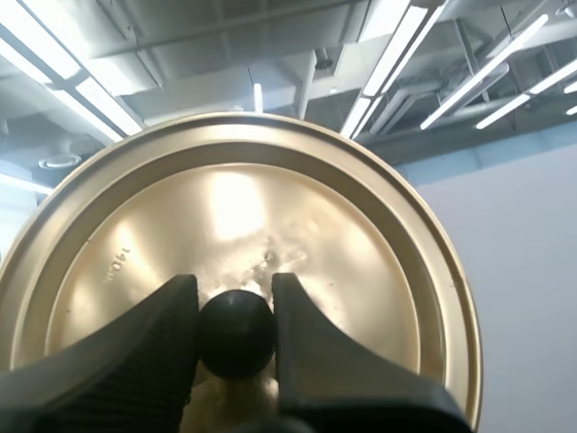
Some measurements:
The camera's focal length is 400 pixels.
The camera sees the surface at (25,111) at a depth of 8.3 ft.
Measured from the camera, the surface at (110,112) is 8.2 ft away.
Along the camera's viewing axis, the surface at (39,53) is 5.6 ft out.
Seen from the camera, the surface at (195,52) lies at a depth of 7.5 ft.
